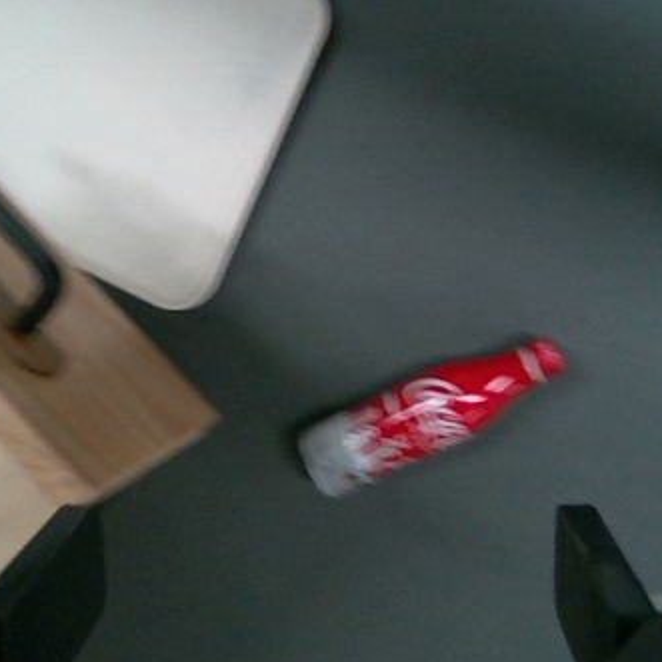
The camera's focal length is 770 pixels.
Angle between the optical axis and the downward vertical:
12°
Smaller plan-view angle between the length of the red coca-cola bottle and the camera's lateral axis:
27°
